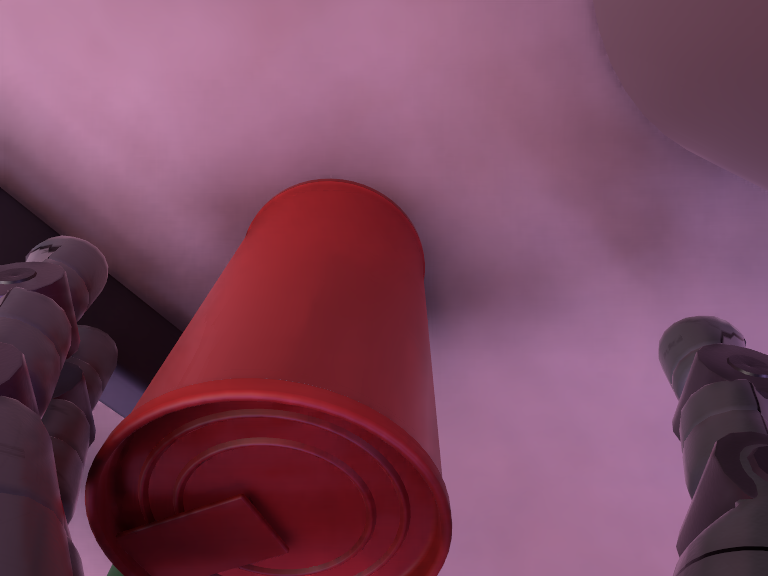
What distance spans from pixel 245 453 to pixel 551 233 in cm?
10.8

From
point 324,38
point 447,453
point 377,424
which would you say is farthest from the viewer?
point 447,453

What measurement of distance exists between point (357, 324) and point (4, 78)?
11.9cm

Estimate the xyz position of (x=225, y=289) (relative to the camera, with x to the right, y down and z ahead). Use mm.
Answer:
(-29, 0, 96)

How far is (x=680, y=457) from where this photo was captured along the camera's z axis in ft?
0.62

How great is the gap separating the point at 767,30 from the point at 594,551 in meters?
0.21

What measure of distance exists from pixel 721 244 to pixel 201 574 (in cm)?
15.4

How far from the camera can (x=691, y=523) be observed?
82 millimetres

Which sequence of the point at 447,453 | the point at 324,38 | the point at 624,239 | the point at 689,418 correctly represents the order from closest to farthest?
the point at 689,418
the point at 324,38
the point at 624,239
the point at 447,453

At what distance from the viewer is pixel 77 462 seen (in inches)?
3.75

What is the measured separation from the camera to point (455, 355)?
0.559 feet

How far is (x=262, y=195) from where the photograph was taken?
0.15m

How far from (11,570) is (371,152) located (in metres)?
0.12

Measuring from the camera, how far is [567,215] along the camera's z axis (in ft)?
0.48

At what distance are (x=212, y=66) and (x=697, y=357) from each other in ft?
0.42

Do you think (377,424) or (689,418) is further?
(689,418)

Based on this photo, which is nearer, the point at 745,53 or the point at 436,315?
the point at 745,53

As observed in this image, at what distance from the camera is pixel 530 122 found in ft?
0.44

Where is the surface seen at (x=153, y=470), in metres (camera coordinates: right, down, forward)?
(-0.034, 0.027, 0.077)

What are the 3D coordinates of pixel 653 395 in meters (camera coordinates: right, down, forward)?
(0.091, 0.036, 0.176)

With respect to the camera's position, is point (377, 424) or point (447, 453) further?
point (447, 453)

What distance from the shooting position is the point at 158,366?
150mm

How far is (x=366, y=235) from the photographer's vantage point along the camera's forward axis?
0.12 m
